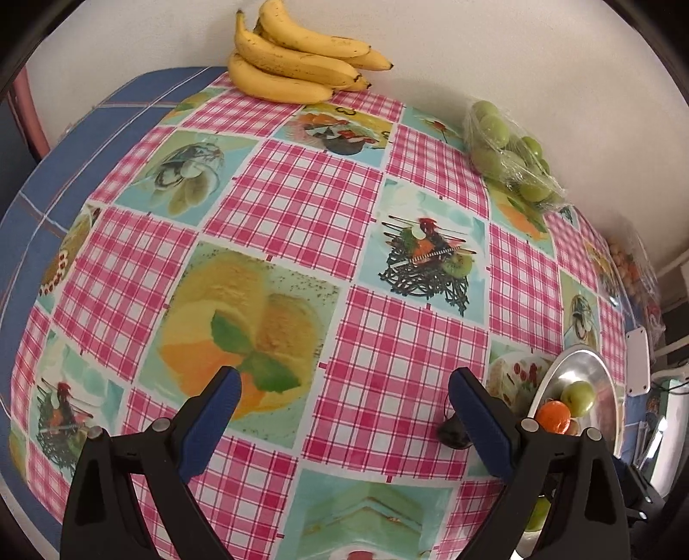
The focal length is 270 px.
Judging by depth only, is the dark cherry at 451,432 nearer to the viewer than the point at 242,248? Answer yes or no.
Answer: yes
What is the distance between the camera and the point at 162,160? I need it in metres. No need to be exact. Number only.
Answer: 0.20
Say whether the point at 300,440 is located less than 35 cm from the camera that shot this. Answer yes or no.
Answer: yes
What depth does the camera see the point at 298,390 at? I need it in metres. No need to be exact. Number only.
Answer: 0.16
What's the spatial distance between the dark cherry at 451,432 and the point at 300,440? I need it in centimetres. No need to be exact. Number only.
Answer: 10
